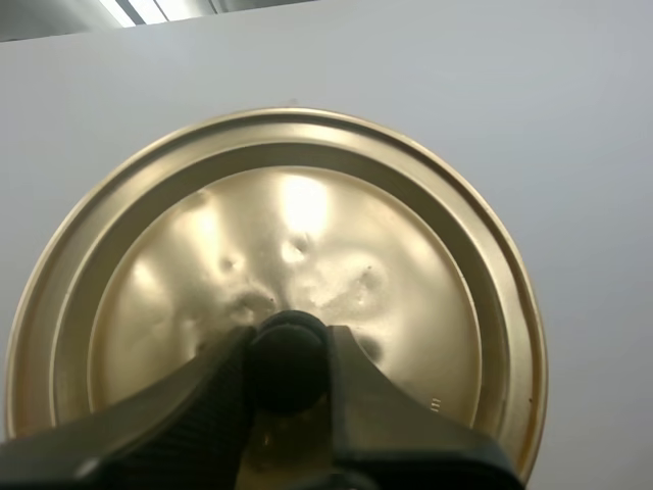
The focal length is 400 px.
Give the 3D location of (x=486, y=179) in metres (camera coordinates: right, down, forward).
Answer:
(0.135, -0.058, 0.351)

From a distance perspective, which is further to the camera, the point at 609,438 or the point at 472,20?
the point at 609,438

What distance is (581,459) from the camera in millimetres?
387

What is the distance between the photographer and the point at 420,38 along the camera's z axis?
0.33 m

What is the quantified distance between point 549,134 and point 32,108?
45.3cm

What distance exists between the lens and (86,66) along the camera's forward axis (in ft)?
1.14

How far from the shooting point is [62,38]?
35.4cm

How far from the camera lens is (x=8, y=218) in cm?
33.9

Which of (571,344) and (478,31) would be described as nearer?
(478,31)

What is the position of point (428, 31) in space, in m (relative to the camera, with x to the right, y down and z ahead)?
(0.078, -0.177, 0.328)

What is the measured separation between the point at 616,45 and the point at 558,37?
0.05m

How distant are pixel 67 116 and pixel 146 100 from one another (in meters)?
0.07

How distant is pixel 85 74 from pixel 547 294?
467mm

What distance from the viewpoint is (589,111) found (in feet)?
1.12

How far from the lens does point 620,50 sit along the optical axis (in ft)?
1.07

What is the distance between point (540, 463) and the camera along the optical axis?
386mm

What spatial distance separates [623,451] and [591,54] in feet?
1.23

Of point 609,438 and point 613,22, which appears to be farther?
point 609,438

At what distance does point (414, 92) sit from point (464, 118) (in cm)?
5.0

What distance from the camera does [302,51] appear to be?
336 mm

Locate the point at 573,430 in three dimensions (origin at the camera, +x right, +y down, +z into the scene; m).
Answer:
(0.235, 0.183, 0.385)
